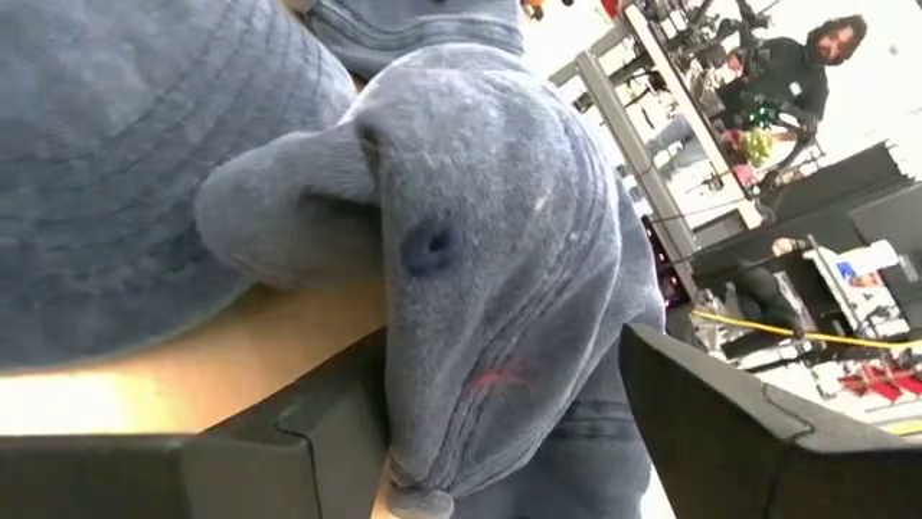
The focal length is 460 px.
**Quick one: is the hat at (151,85) leftward of the tool tip?**
yep

**Compute the up-down displacement of the hat at (151,85) from the gripper's pointing axis in the tool frame. Roughly is fine.**
2 inches up

**Need depth of the hat at (151,85) from the camera. Roughly is fine.**
4 inches

